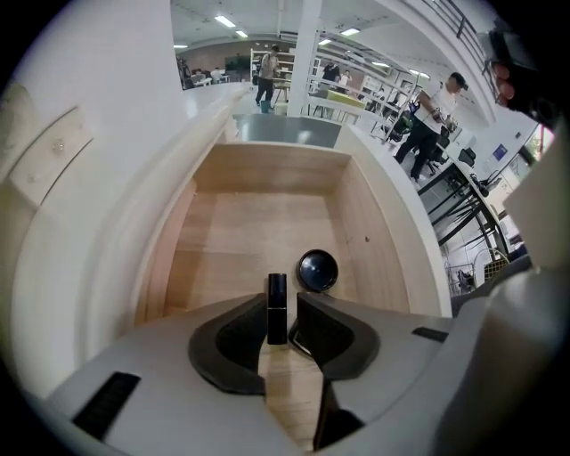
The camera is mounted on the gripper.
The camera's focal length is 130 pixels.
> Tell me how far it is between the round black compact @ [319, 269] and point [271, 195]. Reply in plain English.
Straight line: 4.9 inches.
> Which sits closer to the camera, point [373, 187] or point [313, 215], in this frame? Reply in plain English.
Closer: point [373, 187]
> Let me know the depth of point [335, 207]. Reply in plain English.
I'd say 7.8 inches.
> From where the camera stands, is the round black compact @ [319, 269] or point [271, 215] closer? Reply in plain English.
The round black compact @ [319, 269] is closer to the camera.
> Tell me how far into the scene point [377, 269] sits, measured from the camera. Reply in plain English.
Somewhere near 4.6 inches.
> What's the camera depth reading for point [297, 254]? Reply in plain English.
Its depth is about 6.2 inches.
